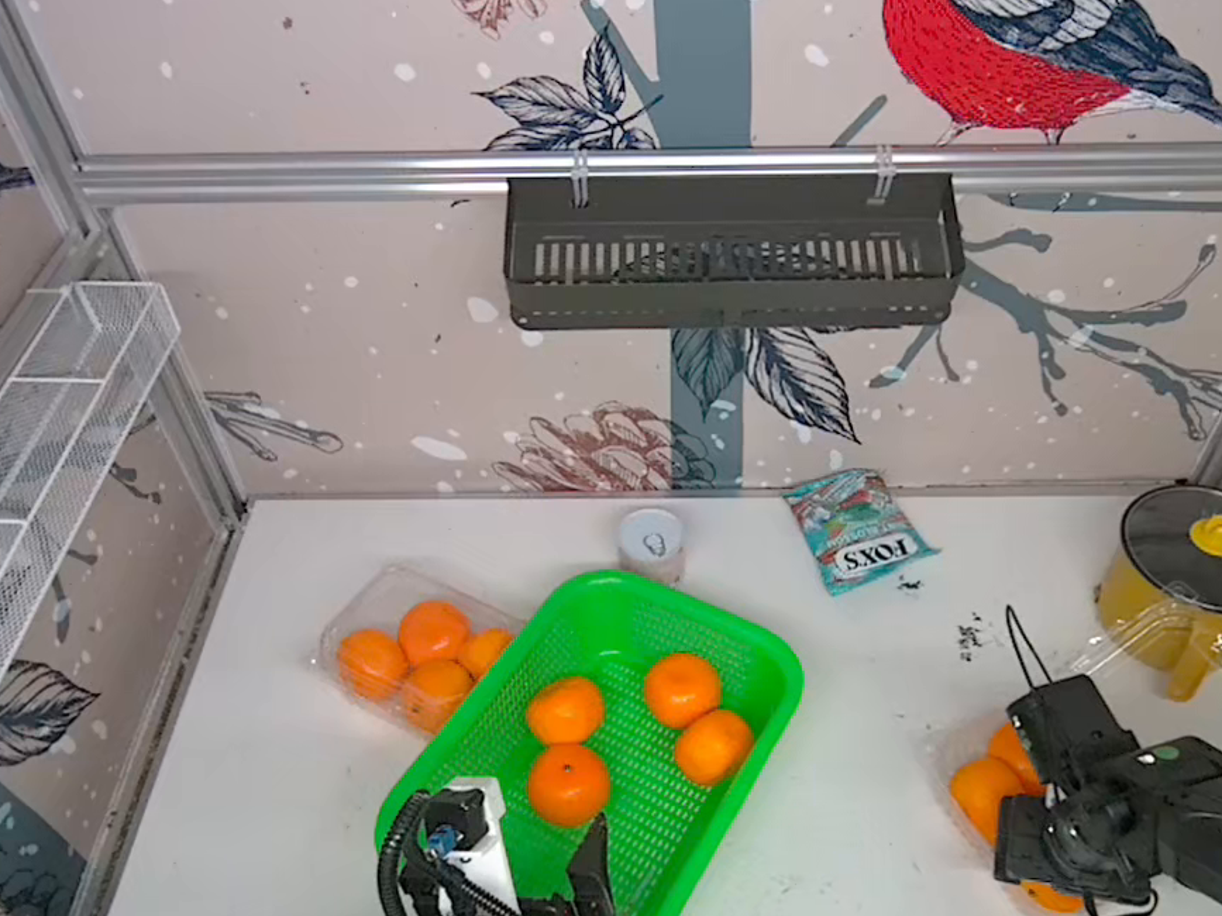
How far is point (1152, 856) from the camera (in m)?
0.611
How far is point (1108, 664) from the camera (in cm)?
98.8
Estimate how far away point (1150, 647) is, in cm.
97.6
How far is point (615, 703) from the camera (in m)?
1.042
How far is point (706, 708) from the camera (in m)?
0.989
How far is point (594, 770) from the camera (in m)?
0.935
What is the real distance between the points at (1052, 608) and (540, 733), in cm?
57.4
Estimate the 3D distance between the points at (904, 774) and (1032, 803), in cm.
19.6
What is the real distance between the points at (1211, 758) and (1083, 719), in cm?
9.2
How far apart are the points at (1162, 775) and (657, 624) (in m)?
0.521
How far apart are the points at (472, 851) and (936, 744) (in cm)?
49.6
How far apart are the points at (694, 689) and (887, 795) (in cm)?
20.8
